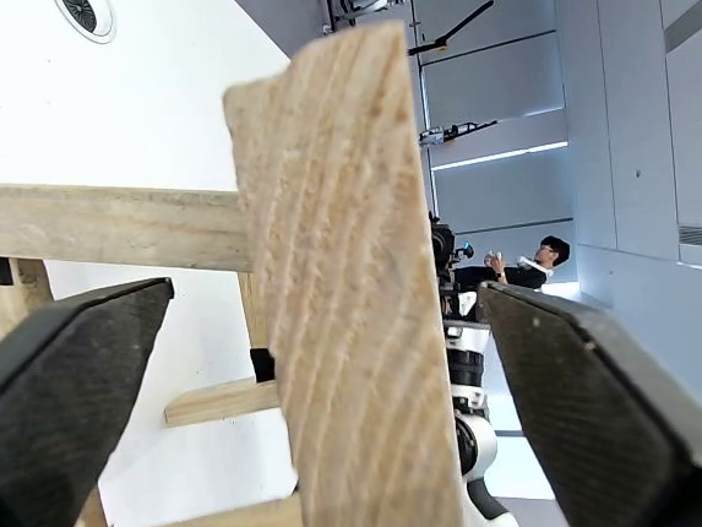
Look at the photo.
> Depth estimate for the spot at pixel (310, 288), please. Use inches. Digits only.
2.9
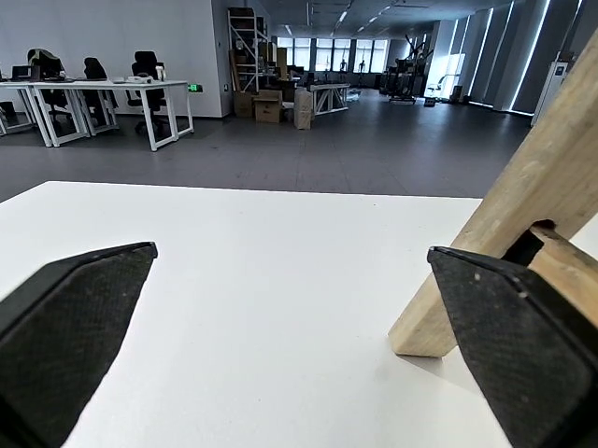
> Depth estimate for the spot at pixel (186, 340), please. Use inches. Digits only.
8.0
